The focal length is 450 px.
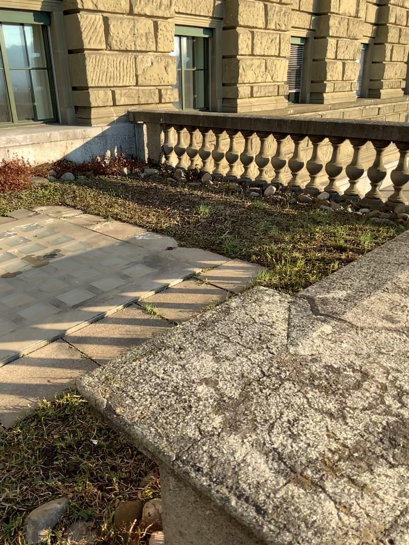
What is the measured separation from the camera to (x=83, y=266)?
3.09m

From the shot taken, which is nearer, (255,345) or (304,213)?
(255,345)

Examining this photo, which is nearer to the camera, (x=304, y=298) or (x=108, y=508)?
(x=304, y=298)

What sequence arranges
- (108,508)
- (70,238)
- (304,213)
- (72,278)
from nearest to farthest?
(108,508) < (72,278) < (70,238) < (304,213)

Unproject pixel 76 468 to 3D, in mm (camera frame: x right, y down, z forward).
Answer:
(-445, 708, 1581)

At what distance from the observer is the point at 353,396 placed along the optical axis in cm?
69

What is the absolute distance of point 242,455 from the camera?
60 centimetres

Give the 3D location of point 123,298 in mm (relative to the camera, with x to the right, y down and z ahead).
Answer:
(-474, 187, 2670)

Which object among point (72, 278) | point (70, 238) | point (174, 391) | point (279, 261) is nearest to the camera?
point (174, 391)

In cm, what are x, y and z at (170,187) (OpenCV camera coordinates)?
(-37, -87, 498)

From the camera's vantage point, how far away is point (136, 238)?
359 cm

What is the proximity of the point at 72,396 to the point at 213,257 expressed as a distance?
1.58 meters

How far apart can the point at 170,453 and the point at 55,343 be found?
1.81m

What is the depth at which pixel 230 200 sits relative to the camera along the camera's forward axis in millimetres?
4480

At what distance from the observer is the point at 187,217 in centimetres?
404

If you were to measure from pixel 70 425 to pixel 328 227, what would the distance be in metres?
2.58

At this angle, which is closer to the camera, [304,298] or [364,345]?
[364,345]

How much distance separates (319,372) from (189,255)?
2.55 metres

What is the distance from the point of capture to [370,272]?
1.11 meters

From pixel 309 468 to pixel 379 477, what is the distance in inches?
3.4

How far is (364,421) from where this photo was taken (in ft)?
2.11

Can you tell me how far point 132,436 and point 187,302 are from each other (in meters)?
1.94

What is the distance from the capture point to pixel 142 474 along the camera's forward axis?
154 centimetres
